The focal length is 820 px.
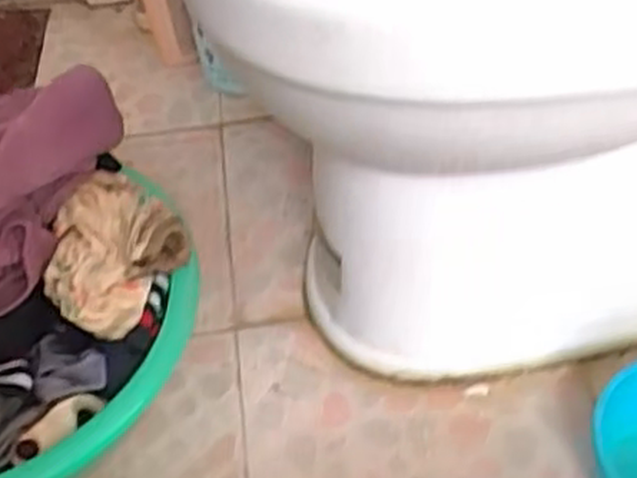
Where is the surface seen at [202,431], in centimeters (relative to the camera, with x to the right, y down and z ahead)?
(-9.9, 16.5, 71.5)

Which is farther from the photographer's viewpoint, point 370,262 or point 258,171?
point 258,171

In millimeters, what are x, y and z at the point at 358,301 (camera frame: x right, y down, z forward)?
(36, 55, 726)

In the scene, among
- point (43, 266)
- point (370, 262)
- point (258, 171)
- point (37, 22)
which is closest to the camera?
point (43, 266)

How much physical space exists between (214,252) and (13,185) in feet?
1.05

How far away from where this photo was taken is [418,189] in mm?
628

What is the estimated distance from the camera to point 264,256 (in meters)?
0.85

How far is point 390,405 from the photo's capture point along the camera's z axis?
0.71m

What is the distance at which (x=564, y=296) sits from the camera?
2.240 ft

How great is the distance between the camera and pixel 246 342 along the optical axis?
0.77 metres

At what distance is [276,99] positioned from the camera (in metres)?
0.51

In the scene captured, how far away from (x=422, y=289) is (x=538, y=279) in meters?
0.10

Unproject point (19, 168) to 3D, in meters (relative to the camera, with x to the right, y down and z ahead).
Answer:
(-0.212, -0.050, 0.607)

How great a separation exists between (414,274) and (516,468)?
180 millimetres

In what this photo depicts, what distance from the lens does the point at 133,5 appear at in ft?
3.68

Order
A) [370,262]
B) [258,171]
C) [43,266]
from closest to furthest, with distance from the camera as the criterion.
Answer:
[43,266], [370,262], [258,171]

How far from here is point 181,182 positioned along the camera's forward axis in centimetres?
93.1

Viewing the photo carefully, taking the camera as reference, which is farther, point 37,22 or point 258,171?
point 37,22

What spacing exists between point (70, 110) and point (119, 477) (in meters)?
0.30

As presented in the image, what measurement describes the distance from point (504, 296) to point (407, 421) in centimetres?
13.5

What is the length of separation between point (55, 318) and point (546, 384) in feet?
1.36

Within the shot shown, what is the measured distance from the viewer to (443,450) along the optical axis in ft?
2.21

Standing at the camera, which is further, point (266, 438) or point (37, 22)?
point (37, 22)
